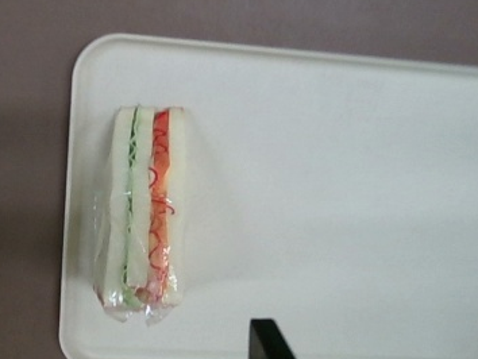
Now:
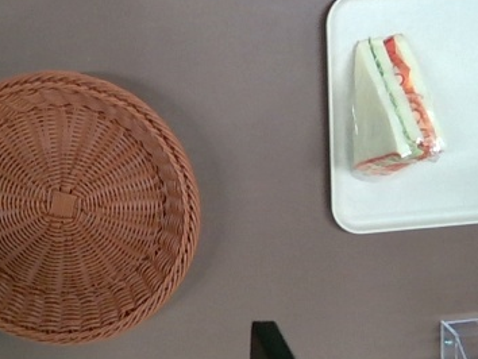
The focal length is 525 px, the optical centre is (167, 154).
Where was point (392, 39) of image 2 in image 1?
[166, 114]
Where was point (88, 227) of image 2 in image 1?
out of view
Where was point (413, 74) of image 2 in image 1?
[174, 174]
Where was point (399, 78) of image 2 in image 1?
[150, 177]
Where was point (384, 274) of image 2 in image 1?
out of view
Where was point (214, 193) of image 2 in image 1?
out of view
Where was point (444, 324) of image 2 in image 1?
out of view
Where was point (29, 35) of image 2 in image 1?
out of view
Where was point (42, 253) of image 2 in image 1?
out of view
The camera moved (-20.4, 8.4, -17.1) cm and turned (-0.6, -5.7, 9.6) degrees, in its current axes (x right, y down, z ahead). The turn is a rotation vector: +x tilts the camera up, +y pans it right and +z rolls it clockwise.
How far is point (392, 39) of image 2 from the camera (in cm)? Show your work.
In image 1: (166, 114)
Lens distortion: small
Without the rotation = (166, 114) rotated by (0.6, 5.7, -9.6) degrees = (211, 105)
Parallax in x = 211 - 392 = -181 px
Pixels from centre = 211 - 167 = 44 px
Depth = (focal length * move right - pixels from centre * move ahead) / parallax = (525 * (-20.4) - 44 * (-17.1)) / (-181) = (-10710 - (-752.4)) / (-181) = -9957.6 / (-181) = 55.0 cm
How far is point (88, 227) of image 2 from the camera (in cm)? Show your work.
In image 1: out of view, so can't triangulate
Depth by eye: about 58.5 cm
